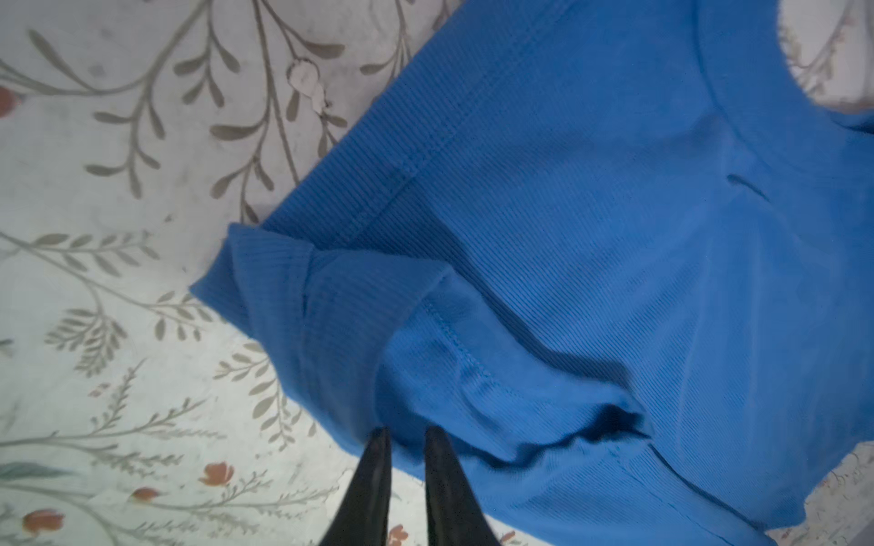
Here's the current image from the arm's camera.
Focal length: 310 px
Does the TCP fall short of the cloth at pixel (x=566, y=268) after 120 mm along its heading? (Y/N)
N
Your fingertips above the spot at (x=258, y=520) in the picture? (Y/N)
Y
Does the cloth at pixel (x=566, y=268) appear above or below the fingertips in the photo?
above
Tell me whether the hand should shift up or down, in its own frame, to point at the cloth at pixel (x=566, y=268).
up
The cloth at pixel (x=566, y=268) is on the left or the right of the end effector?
right
